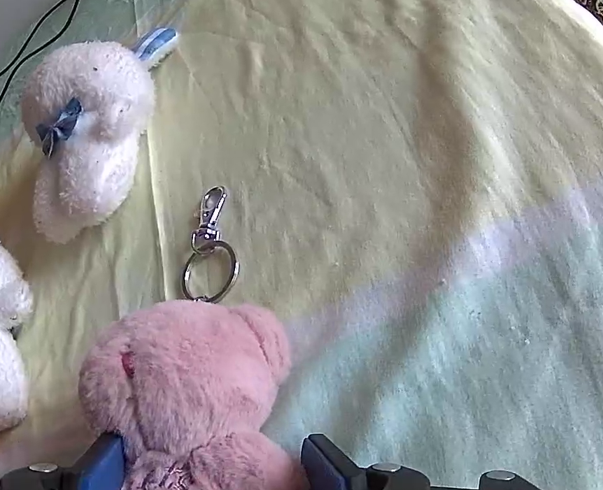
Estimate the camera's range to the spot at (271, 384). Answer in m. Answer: 0.137 m.
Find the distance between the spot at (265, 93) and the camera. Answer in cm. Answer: 25.5 cm.
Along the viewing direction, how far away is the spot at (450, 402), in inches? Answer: 5.7 in.
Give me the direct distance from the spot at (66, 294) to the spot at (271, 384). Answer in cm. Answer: 17.1 cm.
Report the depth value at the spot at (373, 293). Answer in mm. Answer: 175 mm.
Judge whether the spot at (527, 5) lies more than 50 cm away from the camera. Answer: No.
